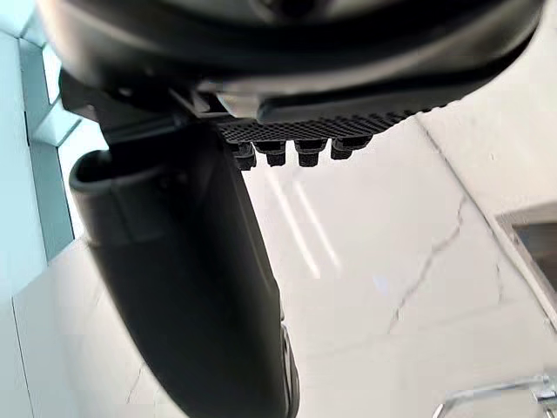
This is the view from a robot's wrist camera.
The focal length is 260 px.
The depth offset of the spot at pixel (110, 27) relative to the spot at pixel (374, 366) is -61.3 centimetres.
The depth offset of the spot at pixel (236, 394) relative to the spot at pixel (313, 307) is -67.8 centimetres.
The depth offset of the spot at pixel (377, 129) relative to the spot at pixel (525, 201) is -29.8 centimetres.
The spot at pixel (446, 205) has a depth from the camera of 61.3 centimetres.
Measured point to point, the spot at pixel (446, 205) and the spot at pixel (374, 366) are 42.6 centimetres apart.
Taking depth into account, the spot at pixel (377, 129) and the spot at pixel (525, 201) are 43.8 centimetres apart.
